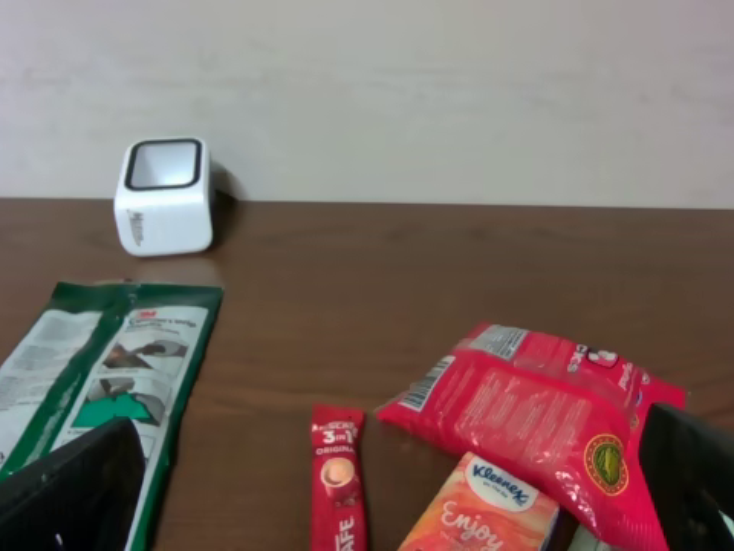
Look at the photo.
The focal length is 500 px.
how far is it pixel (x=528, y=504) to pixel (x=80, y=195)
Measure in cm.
62.7
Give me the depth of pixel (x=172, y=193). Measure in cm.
47.4
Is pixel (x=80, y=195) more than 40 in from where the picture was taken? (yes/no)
no
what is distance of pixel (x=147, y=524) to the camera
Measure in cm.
25.2
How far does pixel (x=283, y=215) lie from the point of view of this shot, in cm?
58.5
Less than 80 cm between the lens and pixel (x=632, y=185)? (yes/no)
yes
